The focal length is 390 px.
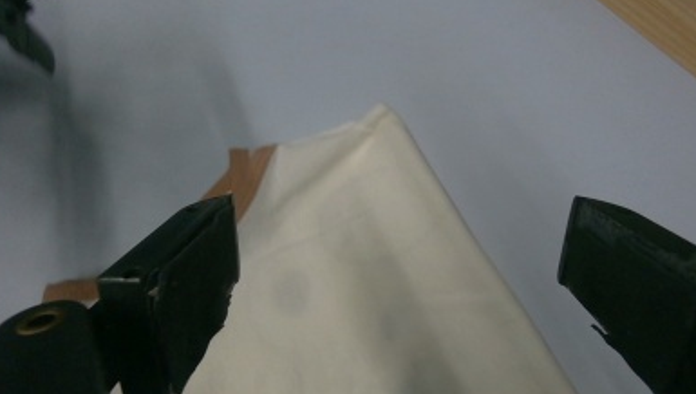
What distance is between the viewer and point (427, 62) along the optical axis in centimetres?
27.1

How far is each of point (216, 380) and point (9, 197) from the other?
0.608ft

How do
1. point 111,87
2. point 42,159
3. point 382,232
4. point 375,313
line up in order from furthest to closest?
point 111,87
point 42,159
point 382,232
point 375,313

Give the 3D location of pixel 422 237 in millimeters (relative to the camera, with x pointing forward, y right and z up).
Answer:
(208, 39, -22)

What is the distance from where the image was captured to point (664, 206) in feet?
0.661

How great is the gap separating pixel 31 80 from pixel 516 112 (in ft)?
1.161

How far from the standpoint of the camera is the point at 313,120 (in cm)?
25.6

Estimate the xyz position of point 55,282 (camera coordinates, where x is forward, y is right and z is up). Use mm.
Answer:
(218, -160, -47)

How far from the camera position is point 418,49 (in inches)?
10.94

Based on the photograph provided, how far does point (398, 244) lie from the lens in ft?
0.681

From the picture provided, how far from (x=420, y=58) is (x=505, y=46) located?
60mm

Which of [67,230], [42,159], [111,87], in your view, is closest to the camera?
[67,230]

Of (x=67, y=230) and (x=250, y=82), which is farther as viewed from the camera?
(x=250, y=82)

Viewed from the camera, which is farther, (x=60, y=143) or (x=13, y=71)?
(x=13, y=71)

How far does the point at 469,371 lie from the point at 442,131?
0.447 ft

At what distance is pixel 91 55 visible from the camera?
0.312 meters

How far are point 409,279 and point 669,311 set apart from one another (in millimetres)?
139

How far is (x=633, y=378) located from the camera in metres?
0.167

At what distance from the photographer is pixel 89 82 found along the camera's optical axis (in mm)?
297

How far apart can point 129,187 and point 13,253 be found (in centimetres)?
7.1

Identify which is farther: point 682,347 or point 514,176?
point 514,176

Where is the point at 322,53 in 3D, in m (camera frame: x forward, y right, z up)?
(0.285, -0.018, 0.104)

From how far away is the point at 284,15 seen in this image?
1.020 feet
